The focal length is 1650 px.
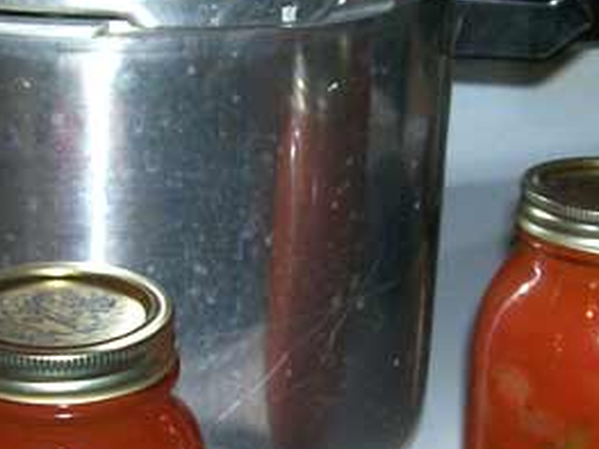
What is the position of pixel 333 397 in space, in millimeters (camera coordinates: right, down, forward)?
(16, 80, 756)

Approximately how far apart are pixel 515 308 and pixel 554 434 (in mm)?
55

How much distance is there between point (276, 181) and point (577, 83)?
64 centimetres

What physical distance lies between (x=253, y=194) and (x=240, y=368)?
79mm

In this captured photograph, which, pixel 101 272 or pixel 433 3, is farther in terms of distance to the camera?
pixel 433 3

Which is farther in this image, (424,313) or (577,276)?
(424,313)

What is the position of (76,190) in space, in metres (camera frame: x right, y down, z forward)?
(-0.09, -0.01, 0.67)

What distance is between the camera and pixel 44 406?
545 mm

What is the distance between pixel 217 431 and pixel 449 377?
0.27 meters

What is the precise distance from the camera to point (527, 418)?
0.70 m

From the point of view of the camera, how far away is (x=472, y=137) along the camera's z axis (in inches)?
49.3

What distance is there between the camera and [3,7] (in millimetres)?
622

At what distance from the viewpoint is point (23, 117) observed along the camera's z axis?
2.16 ft

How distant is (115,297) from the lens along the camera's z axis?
1.99 ft

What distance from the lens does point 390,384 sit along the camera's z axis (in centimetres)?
79

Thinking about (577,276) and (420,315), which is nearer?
(577,276)

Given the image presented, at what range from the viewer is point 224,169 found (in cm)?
68

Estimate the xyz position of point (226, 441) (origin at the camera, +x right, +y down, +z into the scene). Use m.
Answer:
(-0.03, 0.10, 0.73)

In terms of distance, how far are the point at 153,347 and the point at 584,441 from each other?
0.22 metres

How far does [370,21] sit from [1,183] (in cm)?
17

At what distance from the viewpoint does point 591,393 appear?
0.68 metres
